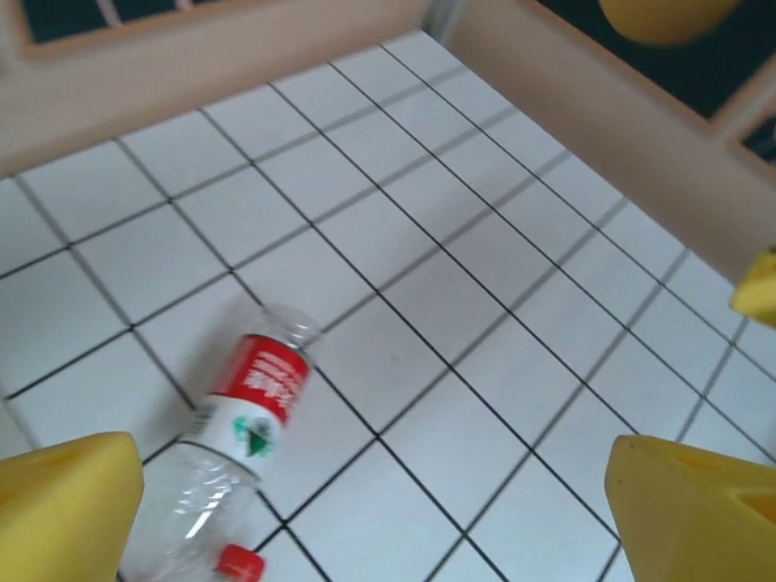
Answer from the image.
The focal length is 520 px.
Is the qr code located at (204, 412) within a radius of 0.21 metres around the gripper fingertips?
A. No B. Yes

A. No

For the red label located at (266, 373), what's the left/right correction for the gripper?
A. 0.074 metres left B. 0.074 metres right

A. 0.074 metres left

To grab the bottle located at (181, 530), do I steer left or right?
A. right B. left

B. left

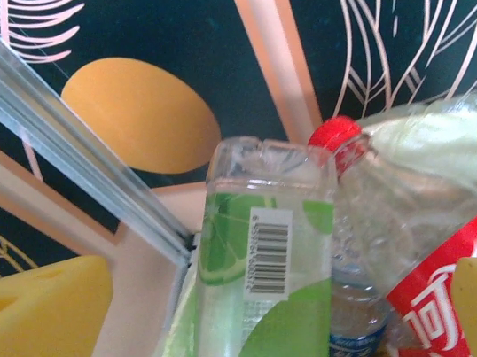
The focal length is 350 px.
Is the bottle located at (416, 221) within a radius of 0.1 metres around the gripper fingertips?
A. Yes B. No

A. Yes

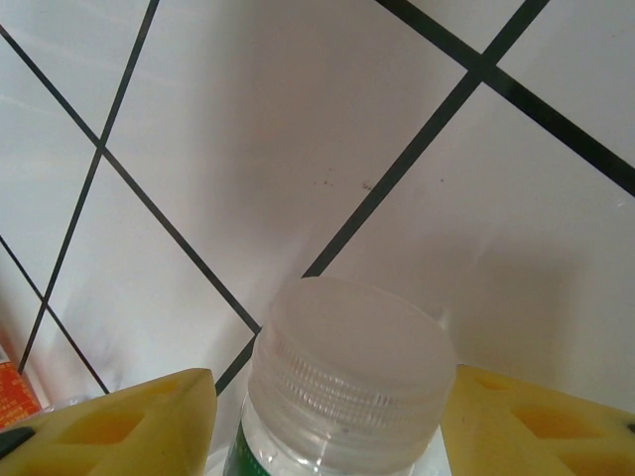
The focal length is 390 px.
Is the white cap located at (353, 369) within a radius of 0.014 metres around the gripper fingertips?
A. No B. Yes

A. No

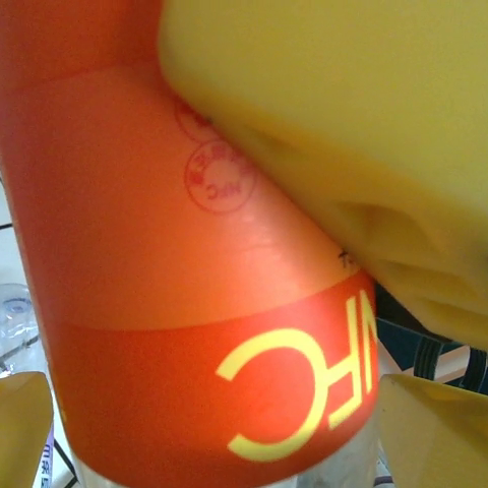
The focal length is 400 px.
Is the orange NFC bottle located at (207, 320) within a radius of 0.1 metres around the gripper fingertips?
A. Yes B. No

A. Yes

